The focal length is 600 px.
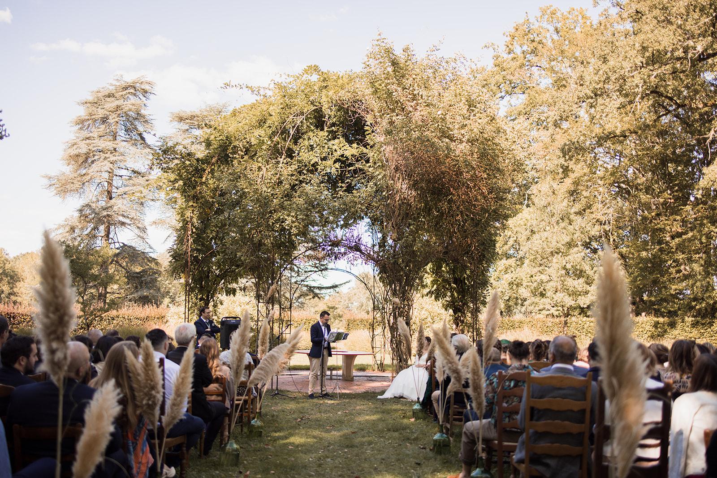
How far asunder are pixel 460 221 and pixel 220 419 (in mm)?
8606

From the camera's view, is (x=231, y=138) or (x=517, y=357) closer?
(x=517, y=357)

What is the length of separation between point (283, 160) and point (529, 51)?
2142cm

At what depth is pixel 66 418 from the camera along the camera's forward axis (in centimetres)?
376

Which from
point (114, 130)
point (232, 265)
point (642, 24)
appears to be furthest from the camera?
point (114, 130)

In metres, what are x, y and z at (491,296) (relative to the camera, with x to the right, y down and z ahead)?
(1.03, 0.44, 4.62)

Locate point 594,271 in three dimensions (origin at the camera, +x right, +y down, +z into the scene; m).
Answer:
(11.18, 1.53, 28.27)

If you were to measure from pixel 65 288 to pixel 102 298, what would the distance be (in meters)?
27.1

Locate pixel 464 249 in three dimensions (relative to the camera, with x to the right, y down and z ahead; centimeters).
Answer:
(269, 26, 1510)

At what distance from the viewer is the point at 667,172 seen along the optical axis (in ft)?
77.3

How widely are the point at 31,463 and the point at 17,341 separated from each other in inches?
49.8

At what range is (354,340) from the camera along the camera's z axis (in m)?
24.4

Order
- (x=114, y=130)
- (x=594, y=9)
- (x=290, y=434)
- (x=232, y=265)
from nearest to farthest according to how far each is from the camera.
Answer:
(x=290, y=434) → (x=232, y=265) → (x=594, y=9) → (x=114, y=130)

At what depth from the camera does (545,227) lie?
28469mm

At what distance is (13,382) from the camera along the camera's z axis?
14.9 ft

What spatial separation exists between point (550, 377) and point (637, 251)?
865 inches

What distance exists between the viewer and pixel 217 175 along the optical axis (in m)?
16.2

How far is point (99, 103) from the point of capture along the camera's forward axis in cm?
3362

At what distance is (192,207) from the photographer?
18.4 m

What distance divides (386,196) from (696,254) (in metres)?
14.4

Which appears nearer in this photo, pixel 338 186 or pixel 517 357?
pixel 517 357

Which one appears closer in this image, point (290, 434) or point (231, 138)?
point (290, 434)

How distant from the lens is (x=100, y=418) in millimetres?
2154
